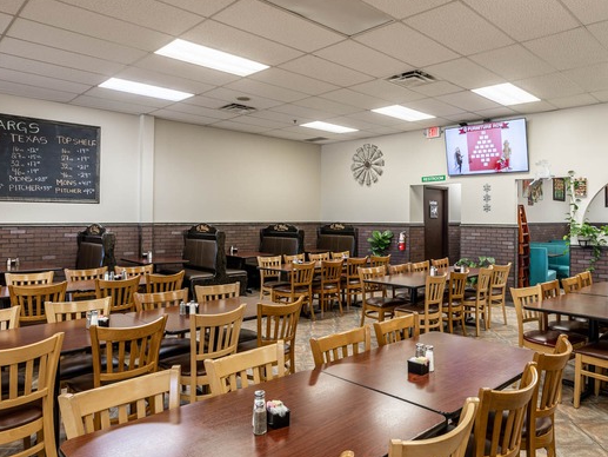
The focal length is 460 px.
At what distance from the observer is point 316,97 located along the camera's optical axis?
22.9 ft

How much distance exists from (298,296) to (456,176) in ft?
13.4

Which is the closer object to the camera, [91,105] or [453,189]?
[91,105]

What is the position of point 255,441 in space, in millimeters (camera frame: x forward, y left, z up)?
(1722, 170, -771)

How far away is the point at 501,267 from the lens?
635 cm

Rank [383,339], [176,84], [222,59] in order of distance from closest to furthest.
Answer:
[383,339], [222,59], [176,84]

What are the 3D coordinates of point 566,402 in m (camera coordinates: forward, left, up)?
(3.78, -2.23, -1.48)

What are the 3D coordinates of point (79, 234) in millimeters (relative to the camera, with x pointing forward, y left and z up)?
(7995, 3661, -102)

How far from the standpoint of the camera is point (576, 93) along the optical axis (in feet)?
20.8

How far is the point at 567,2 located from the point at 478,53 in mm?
1280

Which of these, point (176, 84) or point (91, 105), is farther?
point (91, 105)

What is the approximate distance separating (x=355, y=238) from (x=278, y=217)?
1.84 meters

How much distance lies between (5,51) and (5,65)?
0.60 metres

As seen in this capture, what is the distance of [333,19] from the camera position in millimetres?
4213

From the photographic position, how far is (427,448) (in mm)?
1368

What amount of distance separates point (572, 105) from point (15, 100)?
8585mm

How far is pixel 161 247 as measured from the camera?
8.93m

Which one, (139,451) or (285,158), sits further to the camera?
(285,158)

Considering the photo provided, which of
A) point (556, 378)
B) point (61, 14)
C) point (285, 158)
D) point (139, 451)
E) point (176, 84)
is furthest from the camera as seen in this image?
point (285, 158)

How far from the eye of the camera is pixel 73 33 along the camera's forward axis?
477 cm

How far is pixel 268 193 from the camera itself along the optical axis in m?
10.5

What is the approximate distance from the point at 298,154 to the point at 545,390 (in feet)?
30.6

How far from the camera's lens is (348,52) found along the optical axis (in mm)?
5040
